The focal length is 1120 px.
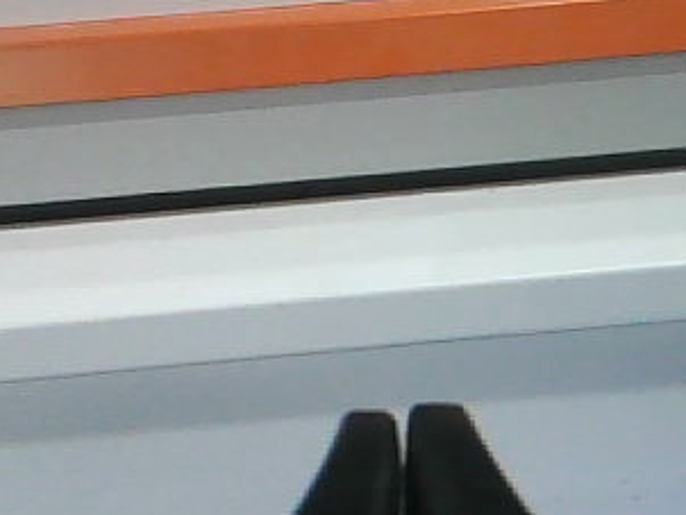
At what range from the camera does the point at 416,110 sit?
1.235 feet

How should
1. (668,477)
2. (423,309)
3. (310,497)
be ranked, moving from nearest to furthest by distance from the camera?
(310,497) → (423,309) → (668,477)

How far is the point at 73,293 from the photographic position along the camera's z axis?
0.358 metres

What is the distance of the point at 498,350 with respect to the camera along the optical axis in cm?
36.4

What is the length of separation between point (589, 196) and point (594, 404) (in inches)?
2.78

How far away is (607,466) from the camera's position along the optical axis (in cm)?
38.6

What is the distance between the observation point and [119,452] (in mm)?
377

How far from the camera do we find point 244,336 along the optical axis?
0.351 metres

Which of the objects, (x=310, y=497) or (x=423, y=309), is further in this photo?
(x=423, y=309)

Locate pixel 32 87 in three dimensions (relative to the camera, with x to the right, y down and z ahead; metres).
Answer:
(-0.098, -0.054, 0.357)

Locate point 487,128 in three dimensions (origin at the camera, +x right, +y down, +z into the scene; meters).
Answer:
(0.050, -0.045, 0.382)

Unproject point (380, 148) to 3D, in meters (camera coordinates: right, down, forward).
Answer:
(0.013, -0.038, 0.385)

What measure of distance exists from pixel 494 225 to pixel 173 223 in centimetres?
10.8

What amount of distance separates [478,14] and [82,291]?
15.3 cm

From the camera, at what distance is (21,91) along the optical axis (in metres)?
0.358

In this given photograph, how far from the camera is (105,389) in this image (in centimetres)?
36.5

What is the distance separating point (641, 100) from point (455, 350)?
4.26 inches

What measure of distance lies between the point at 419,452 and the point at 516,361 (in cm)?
26.8

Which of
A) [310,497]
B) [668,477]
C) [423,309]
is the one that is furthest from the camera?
[668,477]

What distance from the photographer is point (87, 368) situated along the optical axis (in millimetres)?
358

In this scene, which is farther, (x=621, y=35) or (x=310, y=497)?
(x=621, y=35)

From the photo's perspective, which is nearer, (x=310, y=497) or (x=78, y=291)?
(x=310, y=497)

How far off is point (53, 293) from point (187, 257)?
0.140ft
